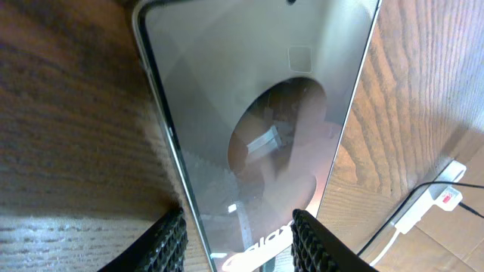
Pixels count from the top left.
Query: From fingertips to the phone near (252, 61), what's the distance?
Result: Around 61 mm to the phone near (252, 61).
